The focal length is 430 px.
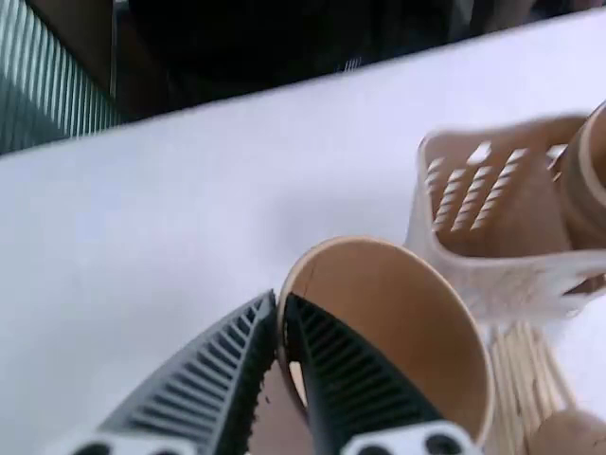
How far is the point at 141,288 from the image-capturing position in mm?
419

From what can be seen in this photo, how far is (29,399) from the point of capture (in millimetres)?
397

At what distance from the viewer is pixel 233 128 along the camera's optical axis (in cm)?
46.9

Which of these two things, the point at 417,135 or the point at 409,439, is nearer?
the point at 409,439

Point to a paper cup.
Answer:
(398, 323)

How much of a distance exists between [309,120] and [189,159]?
136 millimetres

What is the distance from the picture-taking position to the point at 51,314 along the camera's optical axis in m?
0.427

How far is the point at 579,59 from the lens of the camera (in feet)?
1.337

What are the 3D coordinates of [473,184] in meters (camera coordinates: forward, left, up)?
(0.302, -0.121, 0.033)

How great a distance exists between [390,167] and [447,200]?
0.361ft

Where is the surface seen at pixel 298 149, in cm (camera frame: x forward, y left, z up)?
(44.4, 0.3, 8.6)

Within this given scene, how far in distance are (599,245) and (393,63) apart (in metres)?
0.300

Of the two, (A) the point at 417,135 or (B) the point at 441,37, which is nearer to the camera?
(A) the point at 417,135

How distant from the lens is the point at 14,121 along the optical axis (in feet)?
2.659

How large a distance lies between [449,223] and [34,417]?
40.6 cm

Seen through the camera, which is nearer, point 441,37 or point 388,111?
point 388,111

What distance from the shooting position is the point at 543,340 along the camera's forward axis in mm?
327

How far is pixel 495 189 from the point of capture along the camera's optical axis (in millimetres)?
305
